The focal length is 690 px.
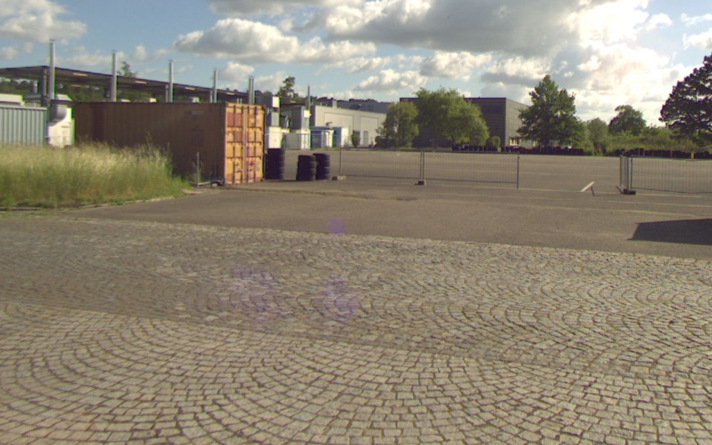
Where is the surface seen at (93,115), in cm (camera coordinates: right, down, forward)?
(-881, -353, 2393)

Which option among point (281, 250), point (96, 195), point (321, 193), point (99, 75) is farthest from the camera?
point (99, 75)

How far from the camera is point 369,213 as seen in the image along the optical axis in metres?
14.4

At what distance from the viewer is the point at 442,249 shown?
10.1 meters

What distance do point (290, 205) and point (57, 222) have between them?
4.89m

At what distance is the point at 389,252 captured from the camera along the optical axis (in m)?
9.67

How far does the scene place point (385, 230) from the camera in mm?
12241

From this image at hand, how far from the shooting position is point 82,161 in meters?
18.3

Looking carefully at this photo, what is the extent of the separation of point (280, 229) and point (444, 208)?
444cm

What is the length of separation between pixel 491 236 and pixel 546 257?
2.19 meters

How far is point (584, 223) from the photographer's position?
13.2 m

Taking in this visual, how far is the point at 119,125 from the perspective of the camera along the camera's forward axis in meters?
23.6

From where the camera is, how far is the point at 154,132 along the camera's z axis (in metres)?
23.1

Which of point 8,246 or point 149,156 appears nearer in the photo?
point 8,246

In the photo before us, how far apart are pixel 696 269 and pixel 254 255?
5796 millimetres

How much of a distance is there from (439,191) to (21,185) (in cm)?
1079

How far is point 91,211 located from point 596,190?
14.2 meters

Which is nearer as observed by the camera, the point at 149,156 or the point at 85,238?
the point at 85,238

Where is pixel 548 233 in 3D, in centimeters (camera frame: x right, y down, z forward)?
(331, 20, 1168)

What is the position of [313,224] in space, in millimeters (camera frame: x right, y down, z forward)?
(-763, 32, 12763)

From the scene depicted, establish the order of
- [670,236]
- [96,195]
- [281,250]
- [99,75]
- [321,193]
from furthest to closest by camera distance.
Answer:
[99,75], [321,193], [96,195], [670,236], [281,250]

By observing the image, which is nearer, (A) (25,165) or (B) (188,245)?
(B) (188,245)

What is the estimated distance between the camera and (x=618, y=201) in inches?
700
